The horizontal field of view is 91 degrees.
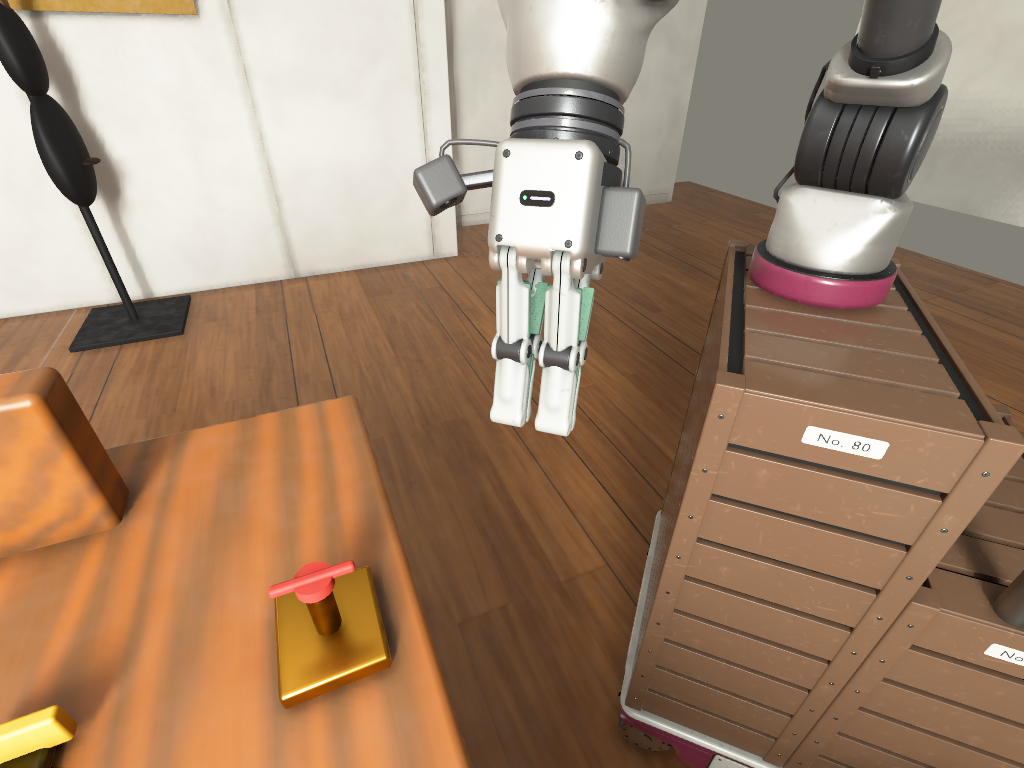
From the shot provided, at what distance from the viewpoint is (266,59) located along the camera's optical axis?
2.365 metres

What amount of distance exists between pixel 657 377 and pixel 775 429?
1.613 meters

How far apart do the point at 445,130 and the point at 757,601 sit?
2.867 metres

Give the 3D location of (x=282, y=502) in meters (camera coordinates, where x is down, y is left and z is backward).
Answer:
(0.125, 0.242, -0.530)

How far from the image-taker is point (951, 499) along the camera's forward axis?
485 mm

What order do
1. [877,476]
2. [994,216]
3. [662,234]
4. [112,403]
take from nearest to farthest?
1. [877,476]
2. [112,403]
3. [662,234]
4. [994,216]

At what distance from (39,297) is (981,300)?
493.7 centimetres

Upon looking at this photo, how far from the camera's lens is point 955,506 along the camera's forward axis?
487mm

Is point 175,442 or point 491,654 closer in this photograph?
point 175,442

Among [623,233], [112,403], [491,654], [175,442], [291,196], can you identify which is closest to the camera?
[623,233]

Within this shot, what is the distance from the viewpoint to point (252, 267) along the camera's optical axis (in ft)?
9.210

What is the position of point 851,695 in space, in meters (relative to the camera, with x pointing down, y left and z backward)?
(0.420, -0.457, -0.676)

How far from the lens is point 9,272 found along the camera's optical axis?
2.391 metres

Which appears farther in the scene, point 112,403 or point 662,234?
point 662,234

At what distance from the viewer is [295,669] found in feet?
1.219

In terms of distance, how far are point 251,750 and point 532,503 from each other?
1196mm

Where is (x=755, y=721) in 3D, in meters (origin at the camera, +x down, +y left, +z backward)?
(0.530, -0.382, -0.788)

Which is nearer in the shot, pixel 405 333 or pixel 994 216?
pixel 405 333

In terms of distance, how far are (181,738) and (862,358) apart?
0.711 m

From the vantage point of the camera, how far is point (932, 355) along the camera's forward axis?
1.856ft

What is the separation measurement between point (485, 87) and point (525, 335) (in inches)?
144.20

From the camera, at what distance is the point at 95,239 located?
220.3 cm

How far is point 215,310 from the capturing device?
2578 mm
